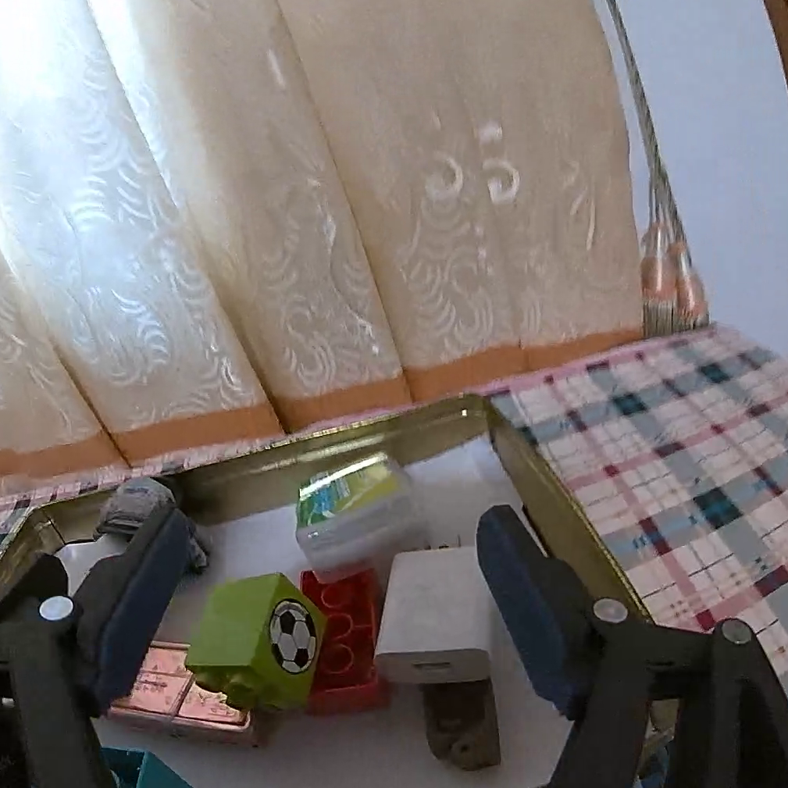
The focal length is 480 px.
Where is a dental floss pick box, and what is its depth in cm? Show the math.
Pixel: (355, 518)
Edges: (296, 538), (415, 495)
Span in pixels = sqrt((415 - 296)**2 + (538 - 495)**2) = 127 px
Real span ~ 5.0 cm
Depth = focal length * real span / span in pixels = 480 * 5.0 / 127 = 18.9 cm
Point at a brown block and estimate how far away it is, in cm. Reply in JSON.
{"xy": [460, 725], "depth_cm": 12.1}
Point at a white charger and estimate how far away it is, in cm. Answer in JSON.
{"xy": [435, 617], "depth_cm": 14.2}
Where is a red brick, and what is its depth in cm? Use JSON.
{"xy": [343, 625], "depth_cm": 16.7}
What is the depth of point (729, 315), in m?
0.366
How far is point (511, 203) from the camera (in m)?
0.280
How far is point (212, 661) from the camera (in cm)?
13.0
